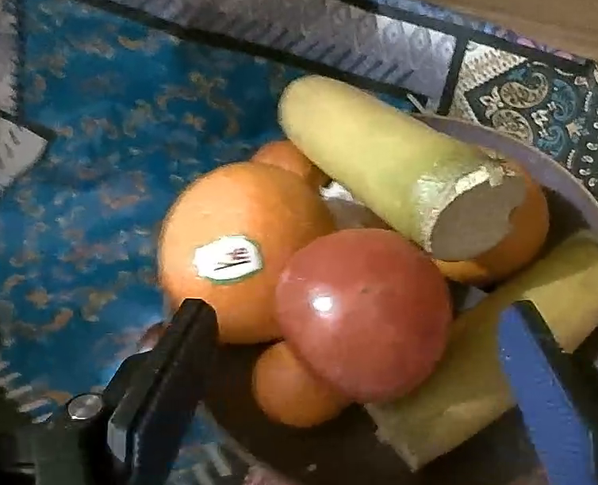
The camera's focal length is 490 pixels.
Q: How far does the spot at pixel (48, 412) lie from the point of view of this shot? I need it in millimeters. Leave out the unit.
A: 182
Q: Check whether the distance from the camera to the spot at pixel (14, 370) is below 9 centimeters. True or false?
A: False
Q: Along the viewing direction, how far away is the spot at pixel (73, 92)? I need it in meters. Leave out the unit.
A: 0.278
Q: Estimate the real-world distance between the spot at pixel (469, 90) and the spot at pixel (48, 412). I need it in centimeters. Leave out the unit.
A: 26.7
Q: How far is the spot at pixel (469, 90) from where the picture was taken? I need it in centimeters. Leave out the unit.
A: 25.4
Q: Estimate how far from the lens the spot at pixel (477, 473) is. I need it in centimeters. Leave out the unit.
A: 14.0
